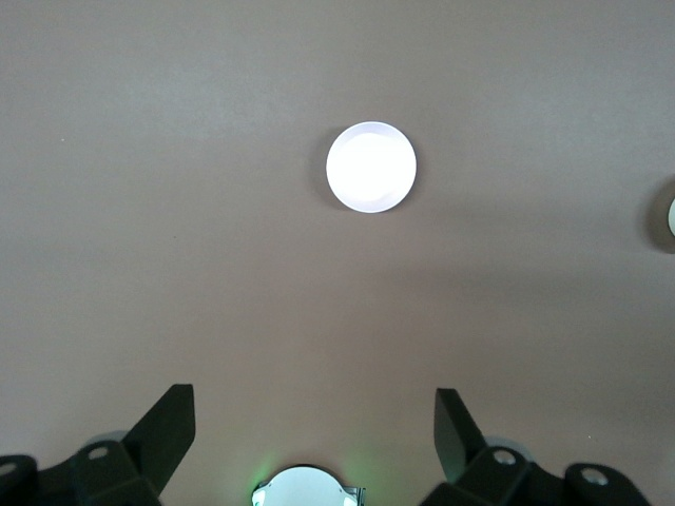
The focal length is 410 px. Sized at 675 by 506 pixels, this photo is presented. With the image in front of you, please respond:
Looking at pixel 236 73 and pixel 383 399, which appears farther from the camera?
pixel 383 399

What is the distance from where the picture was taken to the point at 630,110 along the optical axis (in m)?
0.560

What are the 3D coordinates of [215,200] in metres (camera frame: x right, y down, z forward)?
(-0.184, -0.083, 0.600)

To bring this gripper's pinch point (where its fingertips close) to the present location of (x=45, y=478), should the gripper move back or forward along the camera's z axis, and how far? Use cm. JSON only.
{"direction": "back", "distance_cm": 6.0}

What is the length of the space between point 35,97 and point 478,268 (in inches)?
26.86

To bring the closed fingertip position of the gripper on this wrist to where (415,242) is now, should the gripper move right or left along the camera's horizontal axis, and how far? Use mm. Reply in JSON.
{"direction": "right", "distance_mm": 121}

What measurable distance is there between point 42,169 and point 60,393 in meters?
0.372

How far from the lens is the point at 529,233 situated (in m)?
0.604

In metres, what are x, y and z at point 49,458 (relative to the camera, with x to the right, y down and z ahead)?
(-0.514, 0.353, 0.714)

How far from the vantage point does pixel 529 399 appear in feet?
2.192

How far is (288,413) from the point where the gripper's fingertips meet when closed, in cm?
56.2

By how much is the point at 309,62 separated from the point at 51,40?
351 millimetres

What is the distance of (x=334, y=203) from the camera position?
0.600 metres

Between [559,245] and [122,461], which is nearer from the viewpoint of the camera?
[122,461]

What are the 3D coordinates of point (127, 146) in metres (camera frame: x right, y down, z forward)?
(-0.307, -0.160, 0.583)

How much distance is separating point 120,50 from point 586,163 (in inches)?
26.32

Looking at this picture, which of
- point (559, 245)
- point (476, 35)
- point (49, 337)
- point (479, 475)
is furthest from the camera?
point (49, 337)

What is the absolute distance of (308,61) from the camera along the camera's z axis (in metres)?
0.553

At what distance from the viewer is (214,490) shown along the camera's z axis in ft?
2.381

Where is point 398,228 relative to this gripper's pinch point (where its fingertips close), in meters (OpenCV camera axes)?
(0.095, -0.106, 0.442)

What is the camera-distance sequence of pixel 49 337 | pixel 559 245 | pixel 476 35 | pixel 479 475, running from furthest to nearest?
pixel 49 337 → pixel 559 245 → pixel 476 35 → pixel 479 475

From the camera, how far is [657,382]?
2.150 feet

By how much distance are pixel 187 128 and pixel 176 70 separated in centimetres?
7.7

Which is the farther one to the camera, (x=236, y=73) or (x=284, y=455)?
(x=284, y=455)

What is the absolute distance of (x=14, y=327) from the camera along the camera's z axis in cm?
65.4

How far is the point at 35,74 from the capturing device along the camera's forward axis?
0.561 m

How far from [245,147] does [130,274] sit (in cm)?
26.9
